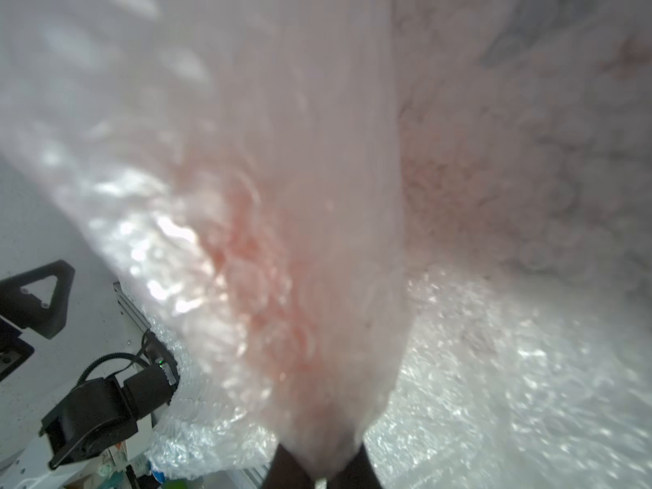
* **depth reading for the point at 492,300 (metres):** 0.115
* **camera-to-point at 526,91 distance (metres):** 0.092
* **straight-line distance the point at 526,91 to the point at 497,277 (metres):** 0.063
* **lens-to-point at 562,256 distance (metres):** 0.097
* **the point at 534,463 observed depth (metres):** 0.122
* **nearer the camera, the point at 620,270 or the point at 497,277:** point at 620,270
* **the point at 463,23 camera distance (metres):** 0.098
